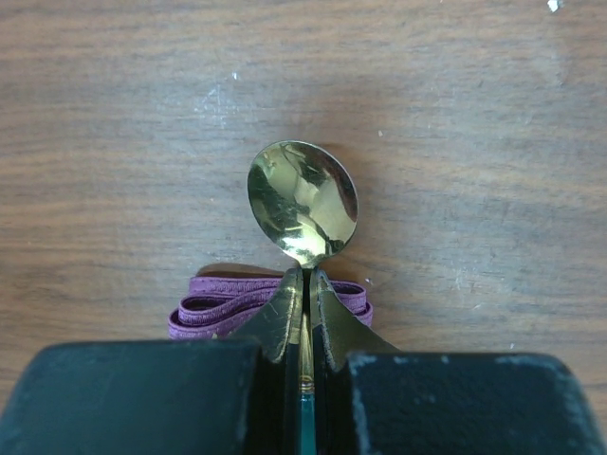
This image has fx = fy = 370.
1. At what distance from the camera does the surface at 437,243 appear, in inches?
The depth is 5.8 in.
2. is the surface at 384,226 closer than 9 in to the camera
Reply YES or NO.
YES.
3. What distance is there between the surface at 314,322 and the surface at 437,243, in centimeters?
About 7.5 cm, straight-line.
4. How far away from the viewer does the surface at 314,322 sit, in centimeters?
Roughly 9.3 cm from the viewpoint.
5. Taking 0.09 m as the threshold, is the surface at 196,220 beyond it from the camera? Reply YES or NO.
YES.
